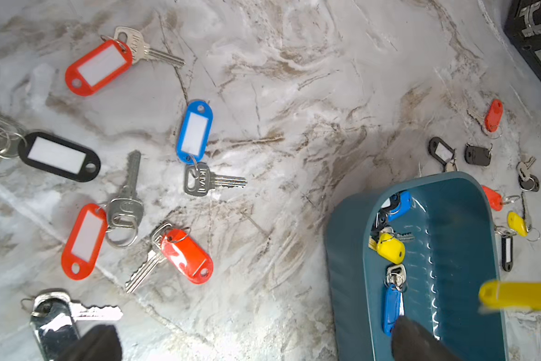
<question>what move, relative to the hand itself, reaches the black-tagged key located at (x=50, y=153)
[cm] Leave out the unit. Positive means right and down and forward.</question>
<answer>[-13.5, -0.1, 12.2]</answer>
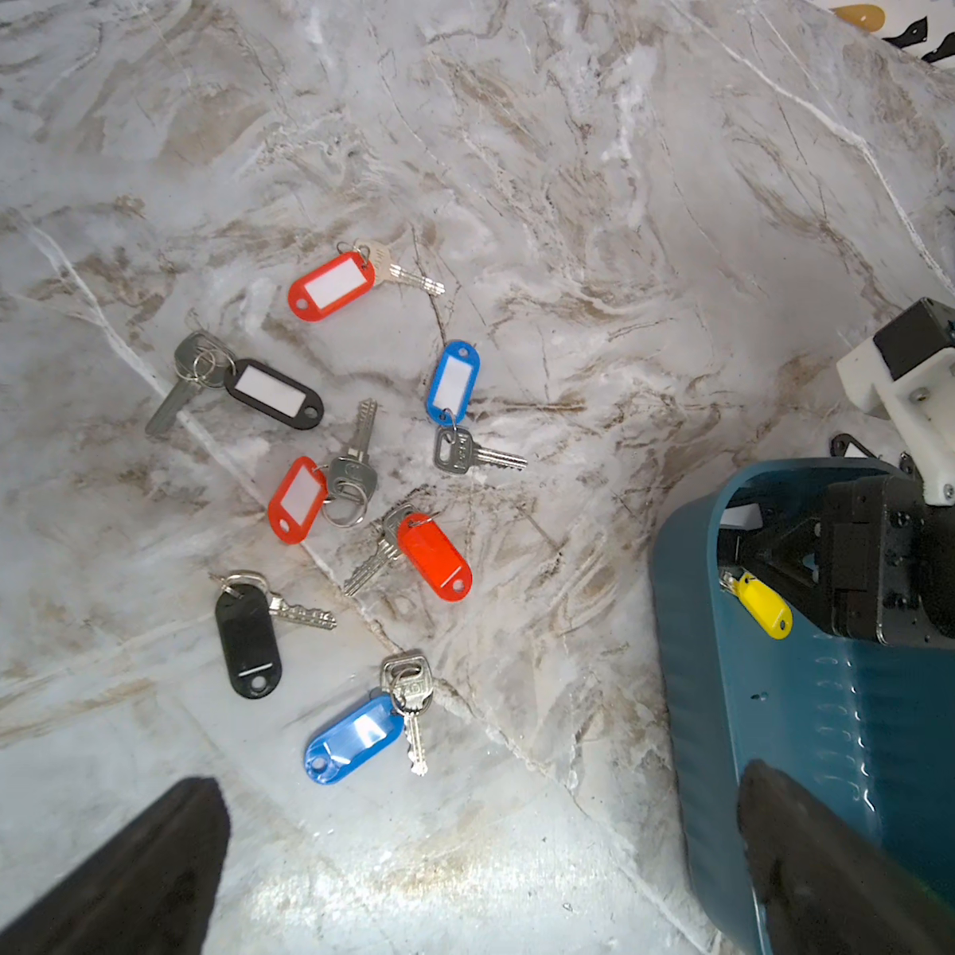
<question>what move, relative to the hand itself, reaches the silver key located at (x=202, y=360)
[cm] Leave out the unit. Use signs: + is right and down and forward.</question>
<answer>[-13.5, -2.6, 19.5]</answer>
